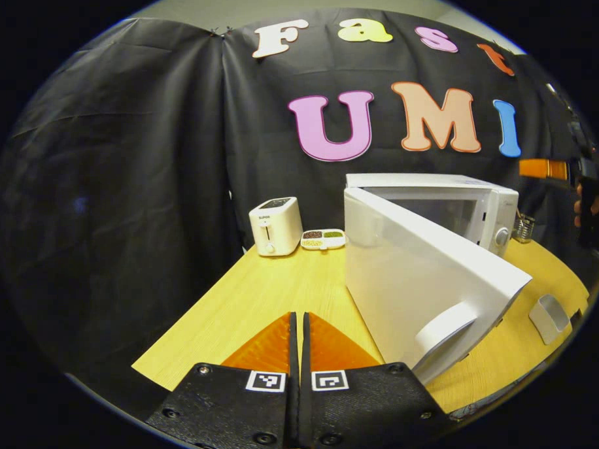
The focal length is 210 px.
**camera to the wooden desk at x=246, y=300 distance pls
Tell me briefly.**
Roughly 15.5 in from the viewpoint.

**Can you see whether pixel x=119, y=222 or the small divided dish at x=323, y=238 is farther from the camera? Answer in a sentence.**
The small divided dish at x=323, y=238 sits farther back.

**Depth ordering question: pixel x=240, y=227 in front of the white toaster at x=275, y=226 relative to the camera? Yes or no?**
no

**Can you measure the wooden desk at x=246, y=300 to the small divided dish at x=323, y=238? Tell me briefly.**
Just about 12.9 in.

**Camera-to-pixel x=248, y=200 range? Tell me briefly.**
Approximately 30.8 in.

**ok so pixel x=165, y=292 and pixel x=321, y=112, which one is further away from the camera in this shot
Tell me briefly.**
Pixel x=321, y=112.

**What distance is pixel x=335, y=80 from the camera at? Tell me briefly.**
Approximately 22.5 in.

**How far is pixel x=335, y=121 from where the picture was taken? Tell me briefly.**
Looks like 25.3 in.

